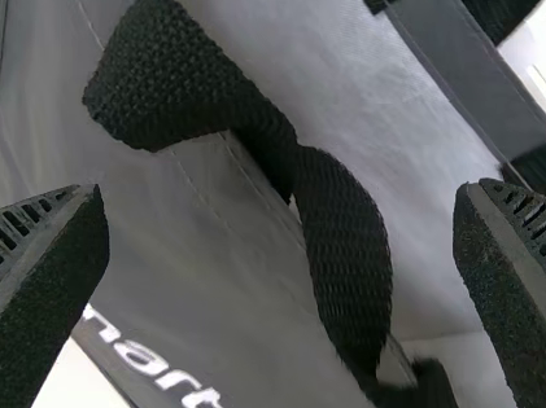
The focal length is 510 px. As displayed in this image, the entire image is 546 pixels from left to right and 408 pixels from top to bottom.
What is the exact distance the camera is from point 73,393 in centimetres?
45.7

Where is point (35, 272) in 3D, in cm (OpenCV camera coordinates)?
(-3.9, 1.1, 8.8)

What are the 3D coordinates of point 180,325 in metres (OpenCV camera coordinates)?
(-0.043, 0.057, 0.251)

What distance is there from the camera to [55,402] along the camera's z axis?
0.449m

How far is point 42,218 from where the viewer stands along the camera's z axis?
10.2 centimetres

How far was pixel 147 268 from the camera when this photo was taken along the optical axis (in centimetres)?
23.2

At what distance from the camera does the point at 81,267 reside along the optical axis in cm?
10.8

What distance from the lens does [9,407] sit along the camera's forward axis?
0.082 metres

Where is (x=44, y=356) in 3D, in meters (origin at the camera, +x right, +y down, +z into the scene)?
(-0.039, 0.026, 0.093)

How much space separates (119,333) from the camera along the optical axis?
0.965 ft

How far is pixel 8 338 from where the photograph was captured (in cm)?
8.1

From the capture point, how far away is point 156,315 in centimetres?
25.7

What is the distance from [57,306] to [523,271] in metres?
0.082
